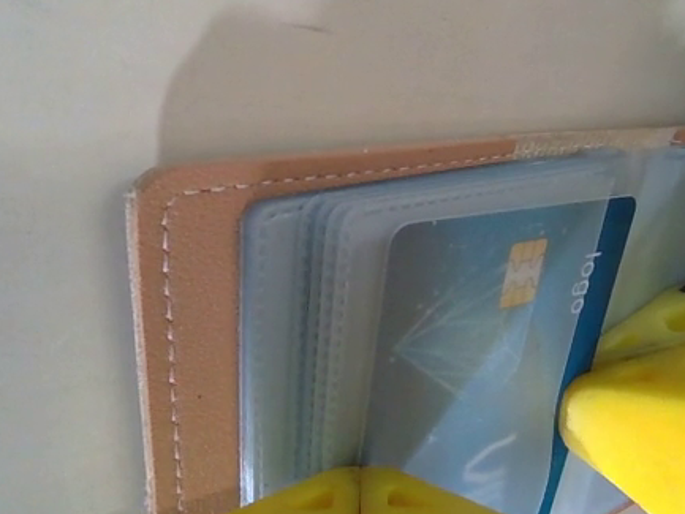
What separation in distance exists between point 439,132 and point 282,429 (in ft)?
0.156

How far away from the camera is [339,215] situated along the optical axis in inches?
2.94

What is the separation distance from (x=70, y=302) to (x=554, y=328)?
78 mm

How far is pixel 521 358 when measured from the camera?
10.6cm

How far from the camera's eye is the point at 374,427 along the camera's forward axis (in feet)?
0.303

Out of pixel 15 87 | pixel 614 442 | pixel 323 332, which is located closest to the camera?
pixel 15 87

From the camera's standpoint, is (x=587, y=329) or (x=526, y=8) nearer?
(x=526, y=8)

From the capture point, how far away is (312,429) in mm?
86

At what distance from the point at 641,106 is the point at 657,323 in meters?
0.043

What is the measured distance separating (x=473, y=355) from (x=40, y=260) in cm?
6.4

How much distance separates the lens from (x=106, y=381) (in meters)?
0.076

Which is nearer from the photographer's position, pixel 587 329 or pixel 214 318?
pixel 214 318

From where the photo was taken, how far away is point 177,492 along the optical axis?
82mm

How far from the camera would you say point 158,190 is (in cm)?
6.7

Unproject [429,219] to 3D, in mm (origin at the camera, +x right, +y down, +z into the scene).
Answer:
(12, -5, 83)

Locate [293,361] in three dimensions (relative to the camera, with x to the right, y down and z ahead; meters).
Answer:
(-0.006, 0.014, 0.082)

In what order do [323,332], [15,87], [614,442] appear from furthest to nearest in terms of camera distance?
[614,442] → [323,332] → [15,87]

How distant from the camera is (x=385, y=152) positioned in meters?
0.082

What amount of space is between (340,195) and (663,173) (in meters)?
0.070

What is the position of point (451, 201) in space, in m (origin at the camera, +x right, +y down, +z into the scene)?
(0.015, -0.007, 0.084)

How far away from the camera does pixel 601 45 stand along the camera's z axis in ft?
0.335

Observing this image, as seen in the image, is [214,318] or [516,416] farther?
[516,416]
